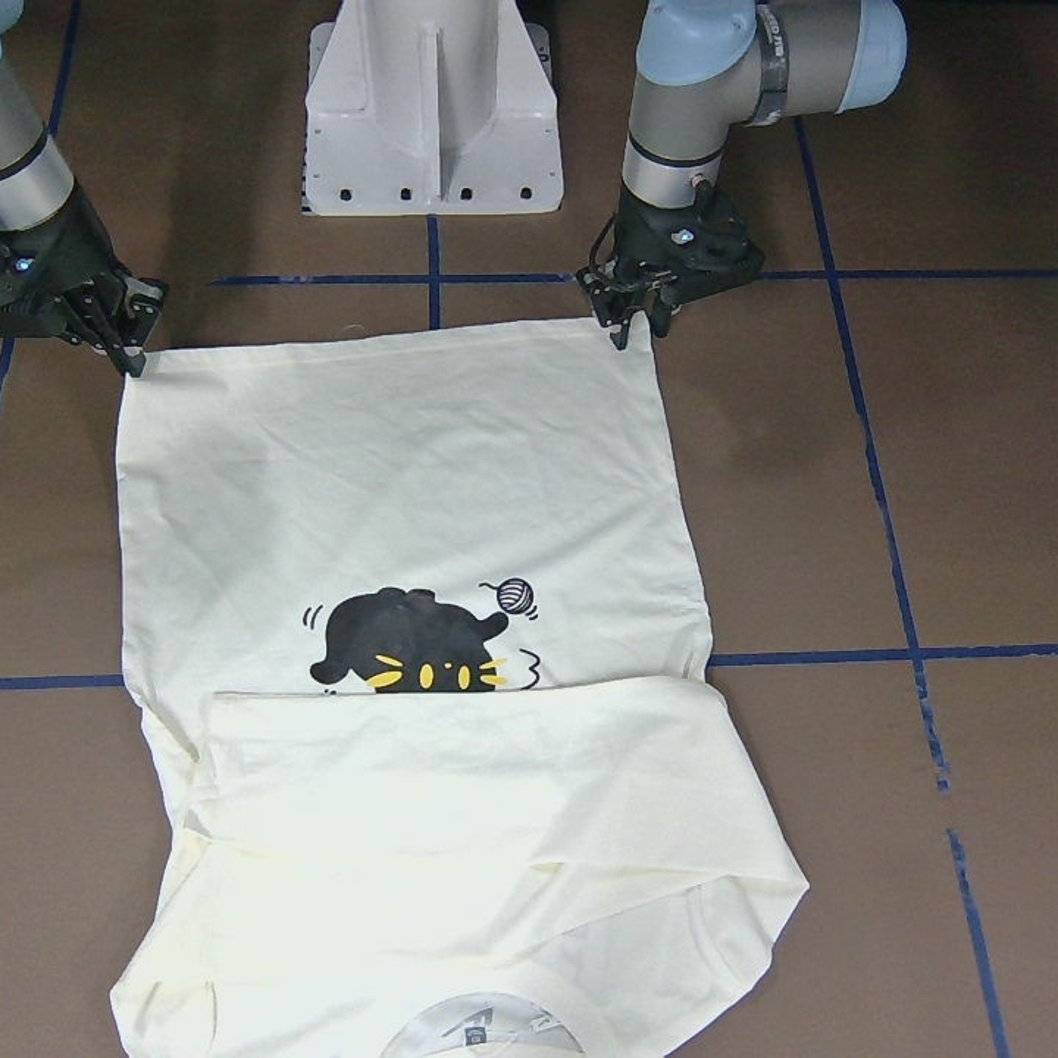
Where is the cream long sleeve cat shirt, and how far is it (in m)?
(450, 760), 0.799 m
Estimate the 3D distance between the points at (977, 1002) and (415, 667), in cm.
49.0
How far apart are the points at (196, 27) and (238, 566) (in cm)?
65.9
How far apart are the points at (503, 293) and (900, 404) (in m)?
0.397
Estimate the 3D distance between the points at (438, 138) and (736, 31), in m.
0.381
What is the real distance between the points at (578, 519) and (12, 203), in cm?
49.2
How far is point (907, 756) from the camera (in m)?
0.819
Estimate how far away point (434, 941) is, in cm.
74.4
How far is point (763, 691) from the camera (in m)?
0.841
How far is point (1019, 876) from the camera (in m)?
0.784
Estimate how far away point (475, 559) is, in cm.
87.4
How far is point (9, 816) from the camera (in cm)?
77.4
